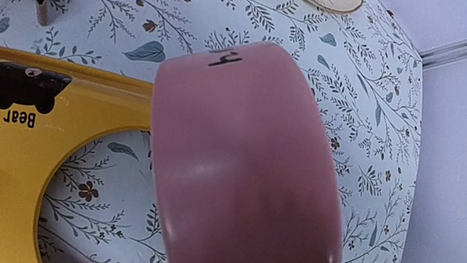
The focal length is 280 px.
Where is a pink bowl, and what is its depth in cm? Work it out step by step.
Location: (242, 194)
Edges: (159, 210), (336, 181)
Apparent span = √((336 - 159)² + (210 - 181)²) = 179 px
Physical span ≈ 4.1 cm
Depth = focal length × physical span / apparent span = 280 × 4.1 / 179 = 6.4 cm
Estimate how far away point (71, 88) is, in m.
0.127
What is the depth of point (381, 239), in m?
0.356
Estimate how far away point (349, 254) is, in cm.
31.3
